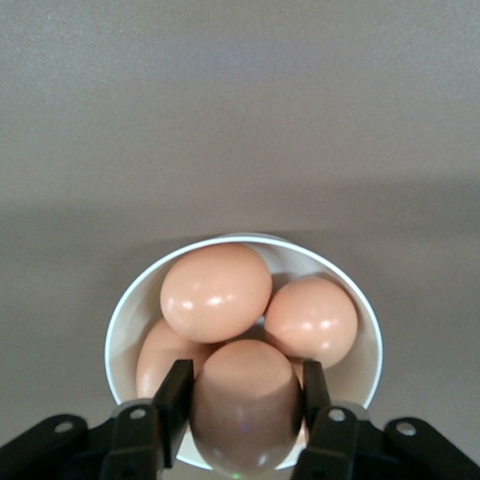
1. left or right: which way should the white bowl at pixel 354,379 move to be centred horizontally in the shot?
left
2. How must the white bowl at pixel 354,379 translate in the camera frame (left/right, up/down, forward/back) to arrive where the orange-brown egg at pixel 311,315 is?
left by 22 mm, up by 33 mm, back by 19 mm
